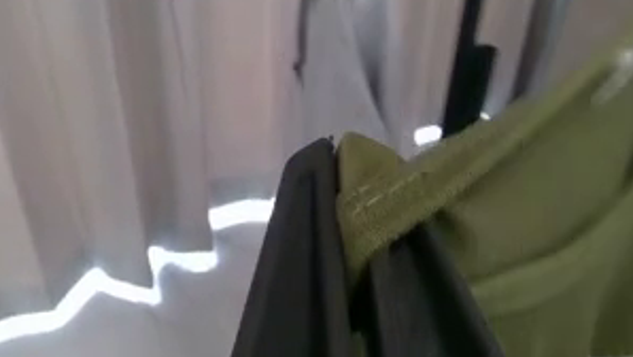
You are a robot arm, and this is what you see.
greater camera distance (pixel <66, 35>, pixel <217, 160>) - pixel <217, 160>
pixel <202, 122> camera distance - 1.4 m
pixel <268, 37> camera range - 1.4 m
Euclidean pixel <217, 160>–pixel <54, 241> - 0.4 m
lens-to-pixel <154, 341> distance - 1.3 m
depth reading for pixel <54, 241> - 1.3 m
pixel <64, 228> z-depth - 1.3 m
